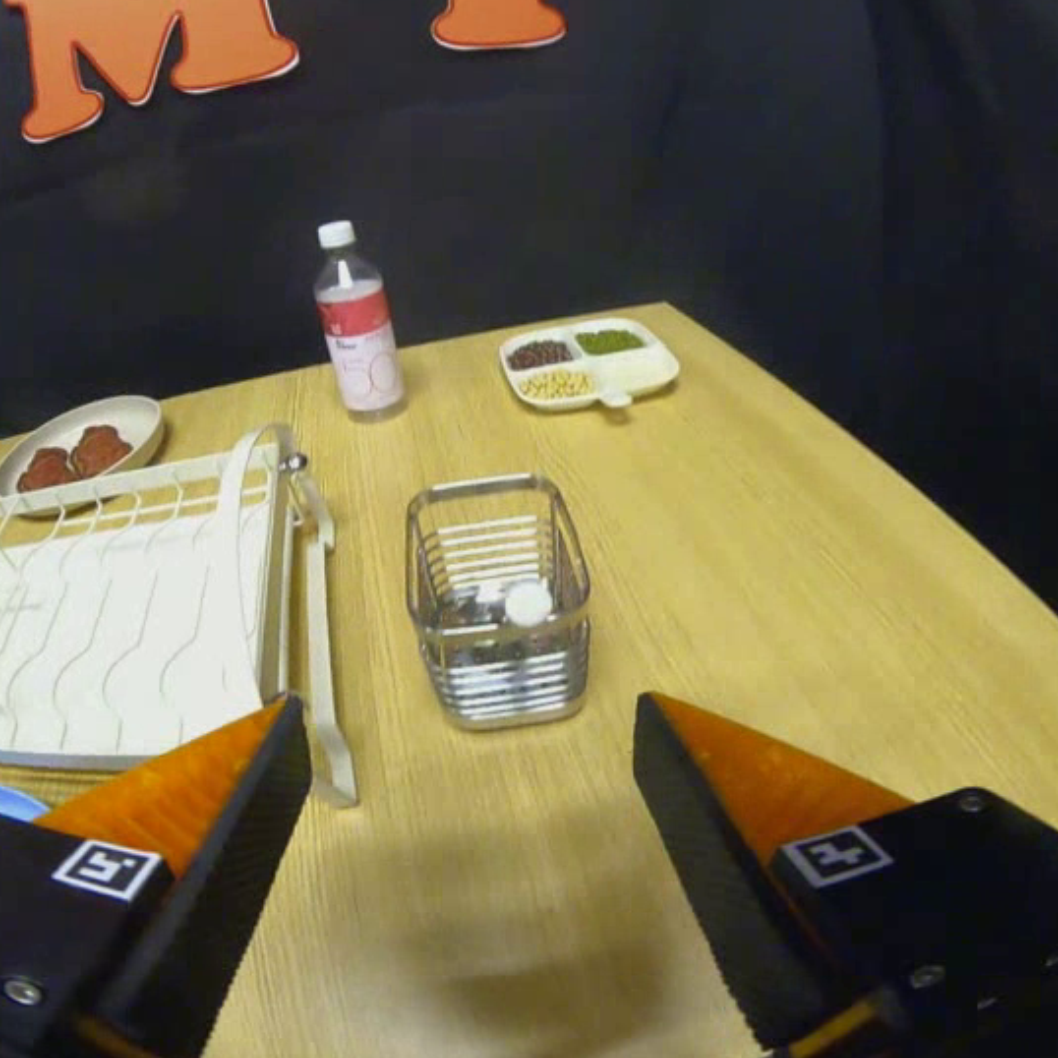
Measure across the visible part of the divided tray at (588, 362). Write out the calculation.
True span ≈ 14.8 cm
Opposite edges: (504, 375), (676, 356)
Apparent span = √((676 - 504)² + (375 - 356)²) = 173 px
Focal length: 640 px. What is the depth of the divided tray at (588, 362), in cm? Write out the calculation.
Depth = focal length · true span / apparent span = 640 · 14.8 / 173 = 54.8 cm
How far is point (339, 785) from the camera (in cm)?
23.0
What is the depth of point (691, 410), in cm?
48.3
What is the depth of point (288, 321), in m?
0.705
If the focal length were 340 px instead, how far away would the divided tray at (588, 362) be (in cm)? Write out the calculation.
Depth = focal length · true span / apparent span = 340 · 14.8 / 173 = 29.1 cm
